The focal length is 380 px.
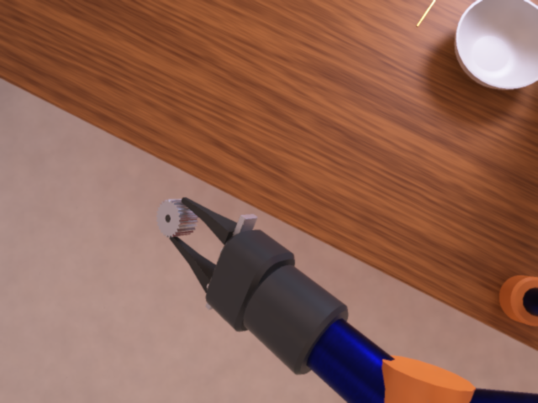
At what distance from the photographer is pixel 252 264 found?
27.1cm

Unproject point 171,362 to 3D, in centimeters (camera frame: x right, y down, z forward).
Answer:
(-30.7, 50.4, 118.3)

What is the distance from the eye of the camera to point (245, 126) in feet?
1.976

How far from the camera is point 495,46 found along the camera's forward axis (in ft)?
2.019

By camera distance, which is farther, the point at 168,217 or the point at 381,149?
the point at 381,149

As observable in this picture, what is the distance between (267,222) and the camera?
1.232 meters

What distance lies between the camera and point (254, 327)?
0.266 m

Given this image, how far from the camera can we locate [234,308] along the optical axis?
0.917ft

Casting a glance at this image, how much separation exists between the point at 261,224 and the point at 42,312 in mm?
748

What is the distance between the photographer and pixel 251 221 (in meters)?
0.302

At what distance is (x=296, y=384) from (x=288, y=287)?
105.3cm

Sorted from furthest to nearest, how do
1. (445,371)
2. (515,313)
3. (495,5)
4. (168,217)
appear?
(495,5)
(515,313)
(168,217)
(445,371)

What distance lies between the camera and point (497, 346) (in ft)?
3.922

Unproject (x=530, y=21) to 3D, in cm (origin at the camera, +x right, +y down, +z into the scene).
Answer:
(41.3, -28.4, 59.6)

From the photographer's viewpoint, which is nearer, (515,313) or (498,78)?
(515,313)

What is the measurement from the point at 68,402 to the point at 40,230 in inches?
21.44

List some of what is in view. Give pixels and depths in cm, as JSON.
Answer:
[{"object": "bowl", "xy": [499, 43], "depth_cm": 61.6}]

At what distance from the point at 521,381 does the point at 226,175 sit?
120.5cm
